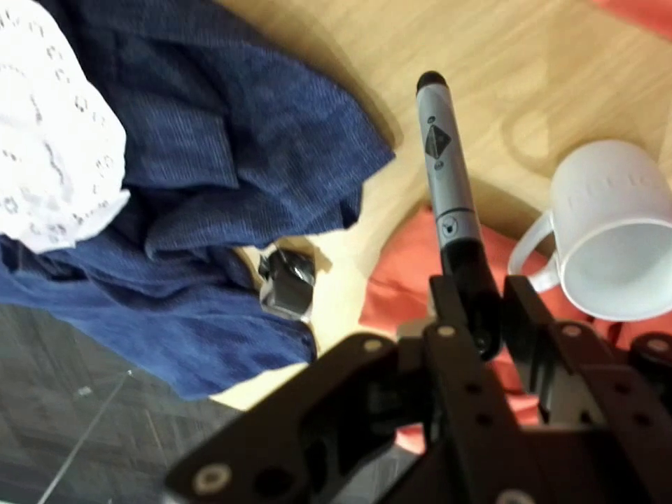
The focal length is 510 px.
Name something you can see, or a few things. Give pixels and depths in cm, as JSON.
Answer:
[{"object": "scalloped white paper doily", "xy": [24, 132], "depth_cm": 42.7}, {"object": "marker", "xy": [448, 155], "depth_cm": 21.1}, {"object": "dark-blue corduroy cloth", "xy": [178, 148], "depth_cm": 45.3}, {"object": "white mug", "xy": [610, 188], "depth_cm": 33.4}]

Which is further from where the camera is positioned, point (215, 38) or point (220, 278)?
point (220, 278)

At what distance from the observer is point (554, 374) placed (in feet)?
0.39

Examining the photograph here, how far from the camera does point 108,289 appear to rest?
22.04 inches

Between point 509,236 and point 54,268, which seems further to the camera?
point 54,268

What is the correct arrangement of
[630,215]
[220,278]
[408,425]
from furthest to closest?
[220,278] → [630,215] → [408,425]

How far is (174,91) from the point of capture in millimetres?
434

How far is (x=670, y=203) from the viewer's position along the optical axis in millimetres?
318

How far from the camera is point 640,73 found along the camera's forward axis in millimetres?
358

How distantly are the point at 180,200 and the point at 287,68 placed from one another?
0.17m

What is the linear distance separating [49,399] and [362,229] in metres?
2.60

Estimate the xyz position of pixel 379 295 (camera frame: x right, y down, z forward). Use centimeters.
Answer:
(4.3, 4.3, 50.8)

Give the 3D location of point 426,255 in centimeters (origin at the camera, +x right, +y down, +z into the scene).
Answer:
(8.2, 0.3, 46.0)

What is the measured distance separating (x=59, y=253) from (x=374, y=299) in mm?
320

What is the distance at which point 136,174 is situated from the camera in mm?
469

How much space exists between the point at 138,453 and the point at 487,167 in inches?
110.85

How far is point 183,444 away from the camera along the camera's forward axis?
2.57 meters

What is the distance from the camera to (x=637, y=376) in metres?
0.10
